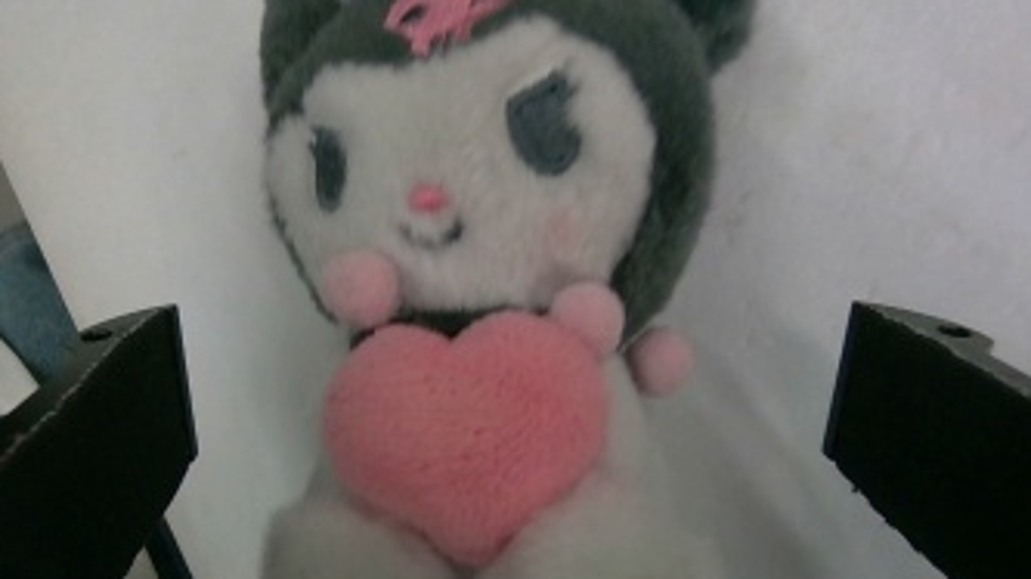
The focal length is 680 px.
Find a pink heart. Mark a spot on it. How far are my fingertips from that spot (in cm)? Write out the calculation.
Where the fingertips would meet: pixel (489, 341), depth ≈ 11.2 cm
Pink heart: pixel (465, 416), depth ≈ 7.0 cm
Forward = object depth - fingertip depth = 7.0 - 11.2 = -4.2 cm
Right of the fingertips ≈ -0.6 cm
Down from the fingertips ≈ 0.5 cm
Distance = sqrt(forward^2 + right^2 + down^2) = sqrt((-4.2)^2 + (-0.6)^2 + 0.5^2) = 4.3 cm
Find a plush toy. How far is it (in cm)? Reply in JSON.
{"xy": [493, 63], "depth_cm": 7.9}
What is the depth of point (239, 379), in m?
0.143
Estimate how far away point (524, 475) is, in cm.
7.0
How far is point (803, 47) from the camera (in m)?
0.118
